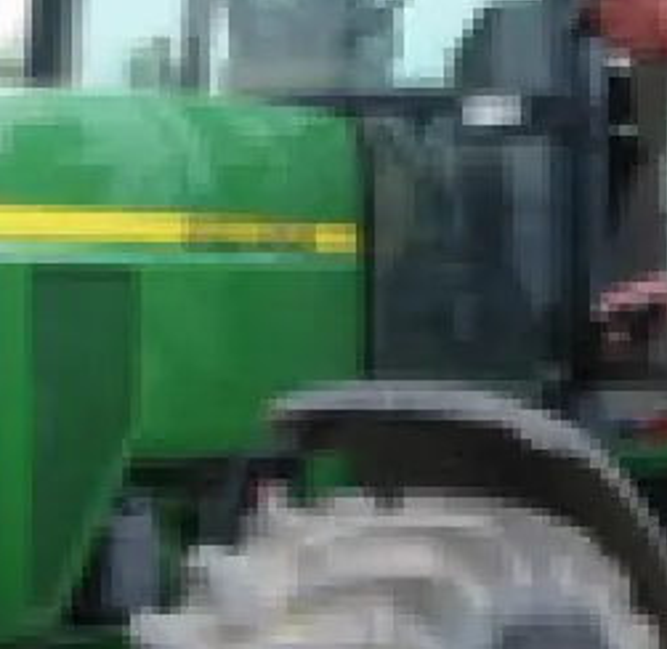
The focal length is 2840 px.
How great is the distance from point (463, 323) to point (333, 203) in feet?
1.17

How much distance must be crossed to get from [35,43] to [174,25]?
39 centimetres

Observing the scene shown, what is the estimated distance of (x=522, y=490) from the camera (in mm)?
4580

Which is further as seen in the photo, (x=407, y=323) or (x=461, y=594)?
(x=407, y=323)

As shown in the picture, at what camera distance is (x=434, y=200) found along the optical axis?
5.48 meters

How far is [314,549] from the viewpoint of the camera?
4.05 m

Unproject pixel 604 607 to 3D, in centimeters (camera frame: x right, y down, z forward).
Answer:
(42, 44, 438)

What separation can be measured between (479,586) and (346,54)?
1.70 meters

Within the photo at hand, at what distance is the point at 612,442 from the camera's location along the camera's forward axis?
5543 millimetres

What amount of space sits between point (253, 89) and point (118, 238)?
781 mm

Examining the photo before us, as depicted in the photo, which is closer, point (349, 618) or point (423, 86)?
point (349, 618)

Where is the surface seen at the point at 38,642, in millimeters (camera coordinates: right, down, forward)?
(-506, 544, 4837)

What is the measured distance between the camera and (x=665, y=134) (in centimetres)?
541

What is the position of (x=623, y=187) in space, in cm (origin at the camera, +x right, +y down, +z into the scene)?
(57, -27, 563)

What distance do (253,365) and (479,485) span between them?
77cm

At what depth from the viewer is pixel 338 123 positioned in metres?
5.45

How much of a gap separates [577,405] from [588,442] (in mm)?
1021

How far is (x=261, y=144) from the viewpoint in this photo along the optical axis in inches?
208

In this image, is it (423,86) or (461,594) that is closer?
(461,594)

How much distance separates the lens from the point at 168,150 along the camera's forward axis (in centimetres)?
510

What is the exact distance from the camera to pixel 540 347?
5530 mm
